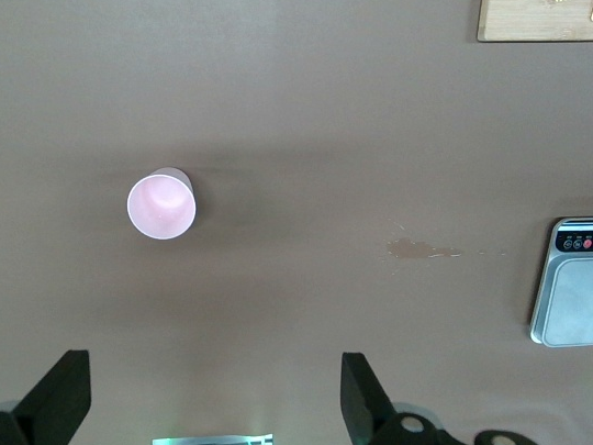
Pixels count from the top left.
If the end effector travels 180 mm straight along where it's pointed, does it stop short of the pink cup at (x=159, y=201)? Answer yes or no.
Yes
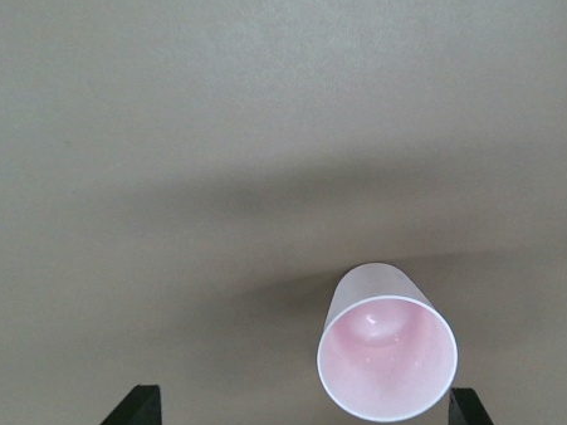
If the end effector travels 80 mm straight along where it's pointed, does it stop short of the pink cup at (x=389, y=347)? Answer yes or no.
Yes
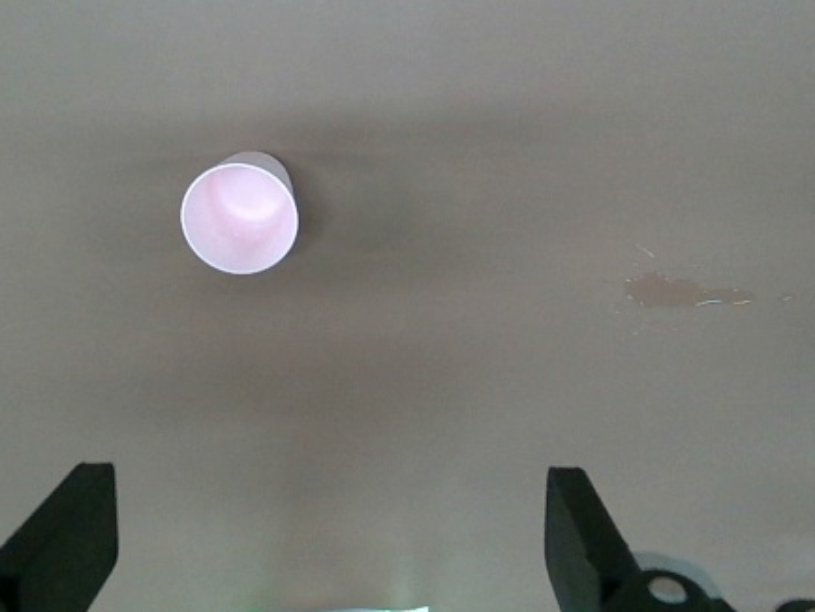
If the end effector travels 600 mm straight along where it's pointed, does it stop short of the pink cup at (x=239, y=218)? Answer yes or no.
No
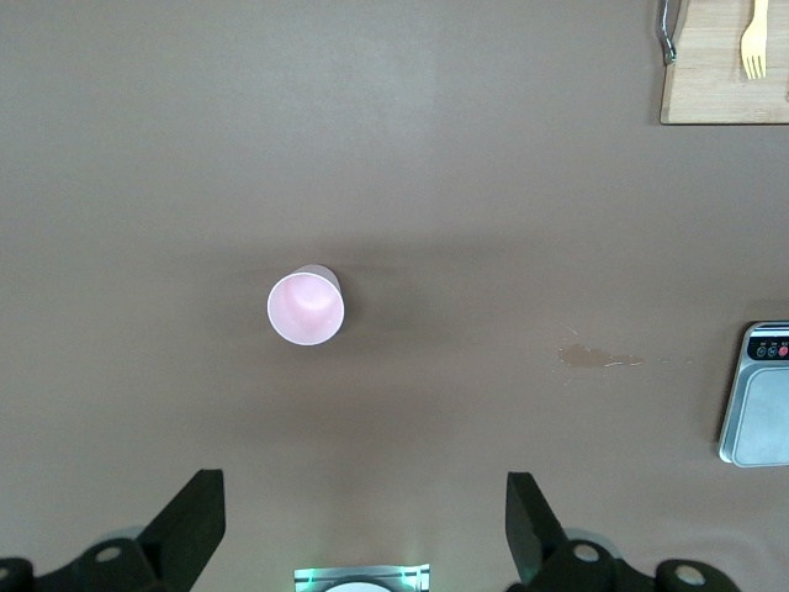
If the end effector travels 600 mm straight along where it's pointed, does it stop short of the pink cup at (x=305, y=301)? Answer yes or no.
No
